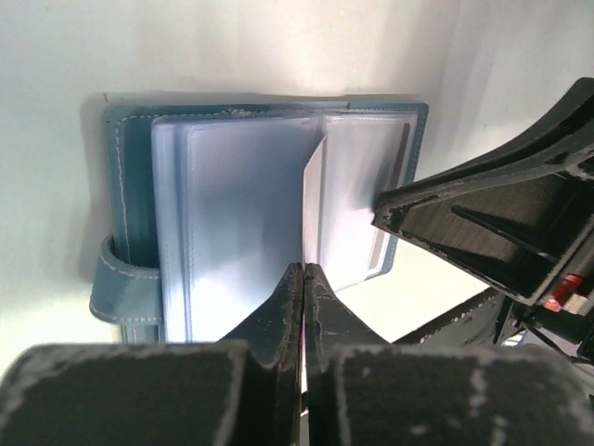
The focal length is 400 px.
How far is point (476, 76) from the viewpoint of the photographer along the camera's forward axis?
23.8 cm

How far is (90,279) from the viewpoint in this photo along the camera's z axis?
5.32 inches

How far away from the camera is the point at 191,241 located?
0.142 meters

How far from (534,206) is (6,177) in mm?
198

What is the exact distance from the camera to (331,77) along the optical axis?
16.8 cm

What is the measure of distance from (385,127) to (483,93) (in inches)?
4.01

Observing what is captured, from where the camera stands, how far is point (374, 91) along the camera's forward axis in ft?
0.614

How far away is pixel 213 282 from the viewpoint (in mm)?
154

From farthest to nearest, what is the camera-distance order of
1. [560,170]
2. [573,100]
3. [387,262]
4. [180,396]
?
[387,262] → [573,100] → [560,170] → [180,396]

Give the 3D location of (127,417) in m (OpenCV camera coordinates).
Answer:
(-0.013, 0.015, 0.030)

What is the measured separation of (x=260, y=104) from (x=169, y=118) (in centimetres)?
3.8

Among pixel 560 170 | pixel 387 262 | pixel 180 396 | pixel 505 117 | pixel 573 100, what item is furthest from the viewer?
pixel 505 117

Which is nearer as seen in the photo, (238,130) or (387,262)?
(238,130)

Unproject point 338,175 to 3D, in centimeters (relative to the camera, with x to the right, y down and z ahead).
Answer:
(1.9, -2.2, 18.3)

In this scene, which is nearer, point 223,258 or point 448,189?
point 223,258

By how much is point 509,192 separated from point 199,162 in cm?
13.5

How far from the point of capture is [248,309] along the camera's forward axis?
0.172 metres

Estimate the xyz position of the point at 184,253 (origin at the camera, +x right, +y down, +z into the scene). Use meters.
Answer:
(-0.040, 0.011, 0.141)

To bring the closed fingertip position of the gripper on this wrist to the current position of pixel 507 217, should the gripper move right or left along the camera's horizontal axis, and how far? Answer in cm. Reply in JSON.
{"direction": "right", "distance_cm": 9.4}

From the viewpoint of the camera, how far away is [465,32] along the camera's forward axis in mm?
215

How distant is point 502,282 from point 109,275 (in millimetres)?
166

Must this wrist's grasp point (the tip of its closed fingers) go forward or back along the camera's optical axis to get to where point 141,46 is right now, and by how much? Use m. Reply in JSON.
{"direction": "back", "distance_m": 0.031}

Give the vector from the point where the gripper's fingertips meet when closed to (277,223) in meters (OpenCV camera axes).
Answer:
(-0.011, -0.018, 0.017)

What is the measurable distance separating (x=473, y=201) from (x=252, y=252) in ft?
0.339

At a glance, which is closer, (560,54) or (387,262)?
(387,262)

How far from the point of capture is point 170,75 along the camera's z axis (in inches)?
4.98

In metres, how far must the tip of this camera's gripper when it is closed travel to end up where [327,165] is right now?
0.052
